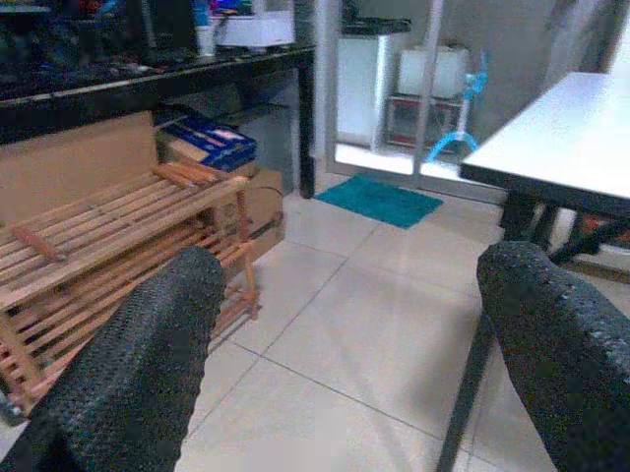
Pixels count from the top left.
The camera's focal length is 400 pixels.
Which one's further back, the surface at (269, 345) or the surface at (314, 291)?

The surface at (314, 291).

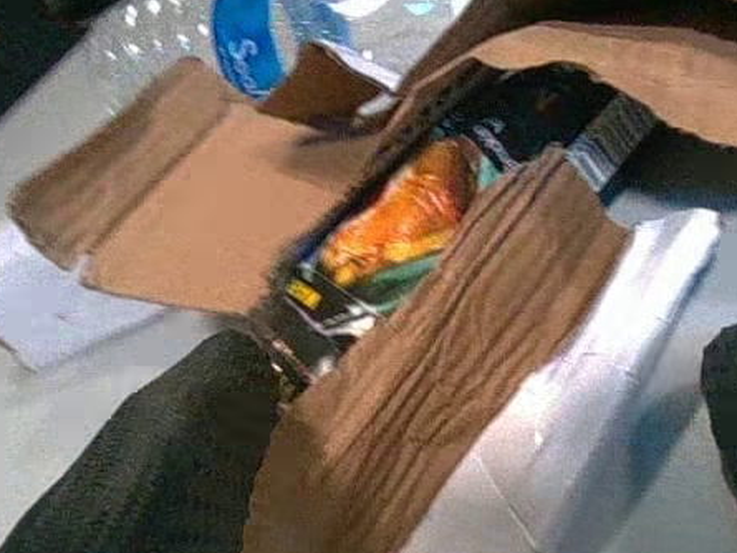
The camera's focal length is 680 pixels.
Which one's further back, the surface at (166, 270) or the surface at (414, 216)?

The surface at (166, 270).

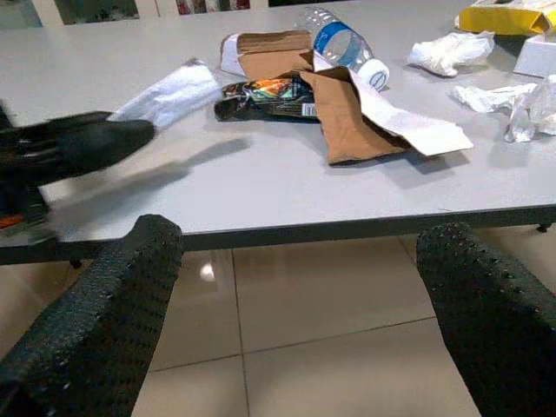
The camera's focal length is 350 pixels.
Which one's further back, the surface at (353, 141) or the surface at (461, 311)?

The surface at (353, 141).

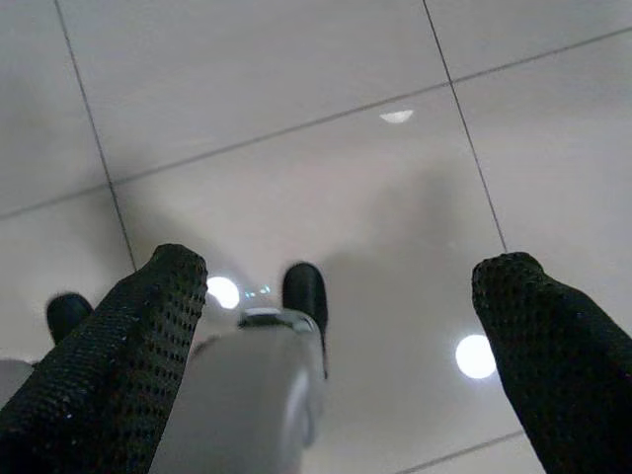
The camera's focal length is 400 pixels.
Which one's further back, the surface at (235, 241) or the surface at (157, 302)?

The surface at (235, 241).

